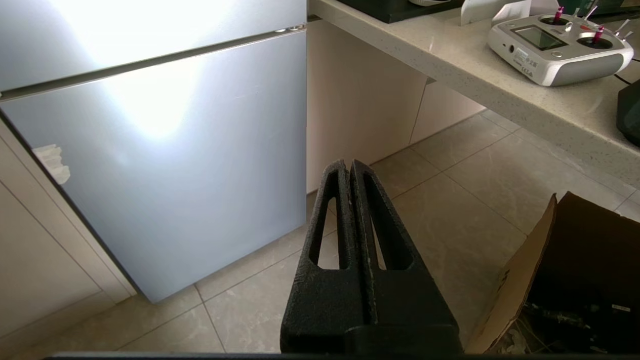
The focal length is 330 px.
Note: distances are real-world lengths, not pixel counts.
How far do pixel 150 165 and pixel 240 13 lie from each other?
1.306 feet

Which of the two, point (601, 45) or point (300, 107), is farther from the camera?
point (300, 107)

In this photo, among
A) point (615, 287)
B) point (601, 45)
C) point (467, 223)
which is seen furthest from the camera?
point (467, 223)

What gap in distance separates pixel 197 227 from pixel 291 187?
1.072 ft

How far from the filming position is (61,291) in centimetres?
94.8

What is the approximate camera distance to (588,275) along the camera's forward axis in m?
1.029

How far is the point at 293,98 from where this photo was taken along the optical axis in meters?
0.899

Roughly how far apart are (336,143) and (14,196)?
92.5 cm

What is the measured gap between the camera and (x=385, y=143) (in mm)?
1448

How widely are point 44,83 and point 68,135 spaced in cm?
10.3

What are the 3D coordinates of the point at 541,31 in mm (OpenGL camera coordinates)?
(365, 244, -535)

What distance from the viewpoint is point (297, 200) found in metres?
1.184

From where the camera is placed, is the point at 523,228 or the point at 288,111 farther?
the point at 523,228

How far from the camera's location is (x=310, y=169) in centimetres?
125.9

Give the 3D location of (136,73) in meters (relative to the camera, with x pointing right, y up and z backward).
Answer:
(-0.356, 0.208, -0.635)

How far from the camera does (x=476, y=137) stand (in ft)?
5.829

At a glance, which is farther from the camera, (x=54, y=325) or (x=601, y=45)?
(x=54, y=325)

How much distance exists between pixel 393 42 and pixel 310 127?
1.728ft

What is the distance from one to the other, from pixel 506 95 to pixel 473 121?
1531 millimetres

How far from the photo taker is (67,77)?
589 mm

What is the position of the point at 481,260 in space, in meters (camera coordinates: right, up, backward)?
(0.616, -0.305, -1.249)

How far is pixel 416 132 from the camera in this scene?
1.545m

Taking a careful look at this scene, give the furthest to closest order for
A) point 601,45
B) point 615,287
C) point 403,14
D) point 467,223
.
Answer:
1. point 467,223
2. point 615,287
3. point 403,14
4. point 601,45
